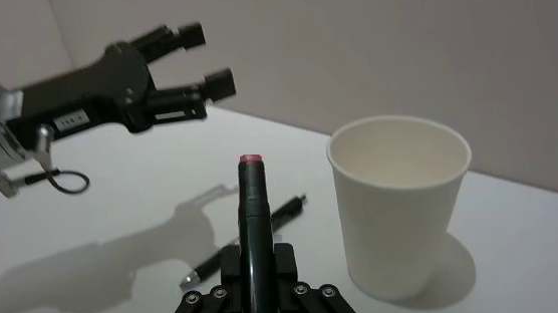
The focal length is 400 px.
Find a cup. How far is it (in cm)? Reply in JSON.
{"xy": [400, 168], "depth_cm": 30.1}
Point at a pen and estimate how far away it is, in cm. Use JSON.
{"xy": [291, 209], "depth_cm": 37.4}
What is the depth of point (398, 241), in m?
0.247
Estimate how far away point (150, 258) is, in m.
0.353
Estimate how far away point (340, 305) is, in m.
0.140
